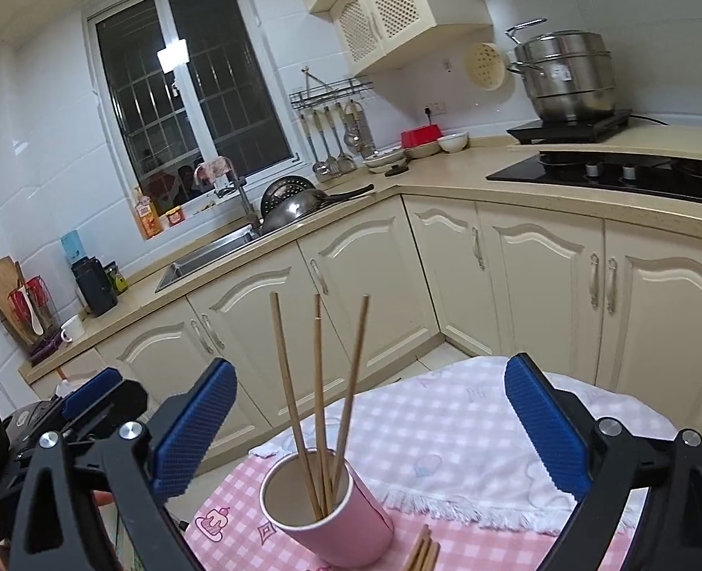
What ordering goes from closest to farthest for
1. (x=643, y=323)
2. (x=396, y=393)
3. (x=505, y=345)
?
(x=396, y=393)
(x=643, y=323)
(x=505, y=345)

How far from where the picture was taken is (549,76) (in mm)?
622

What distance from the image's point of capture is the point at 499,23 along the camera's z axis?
939mm

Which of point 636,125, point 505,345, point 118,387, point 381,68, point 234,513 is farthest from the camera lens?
point 381,68

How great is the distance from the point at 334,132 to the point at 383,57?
1.589ft

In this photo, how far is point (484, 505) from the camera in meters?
0.246

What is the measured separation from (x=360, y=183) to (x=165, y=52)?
4.192 ft

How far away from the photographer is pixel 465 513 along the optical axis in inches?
9.73

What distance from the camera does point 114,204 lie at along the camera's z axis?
1.301m

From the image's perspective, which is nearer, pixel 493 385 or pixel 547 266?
pixel 493 385

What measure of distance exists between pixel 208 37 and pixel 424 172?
135.4cm

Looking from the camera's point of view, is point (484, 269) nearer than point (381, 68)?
Yes

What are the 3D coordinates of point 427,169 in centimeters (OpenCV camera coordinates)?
(31.4, -47.8, 131.3)

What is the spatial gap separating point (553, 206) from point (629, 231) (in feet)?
0.621

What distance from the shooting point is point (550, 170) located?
2.475ft

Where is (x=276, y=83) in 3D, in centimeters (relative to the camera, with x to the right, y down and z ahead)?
(-40.3, -103.1, 148.6)

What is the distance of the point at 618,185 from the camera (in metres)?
0.508

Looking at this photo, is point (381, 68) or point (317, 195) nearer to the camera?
point (317, 195)

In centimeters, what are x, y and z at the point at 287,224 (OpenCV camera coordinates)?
(-23.8, -22.3, 122.2)

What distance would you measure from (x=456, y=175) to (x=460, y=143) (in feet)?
1.856

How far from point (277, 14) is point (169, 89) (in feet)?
2.257

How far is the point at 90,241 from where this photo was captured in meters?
1.272

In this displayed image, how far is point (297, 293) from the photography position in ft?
3.920
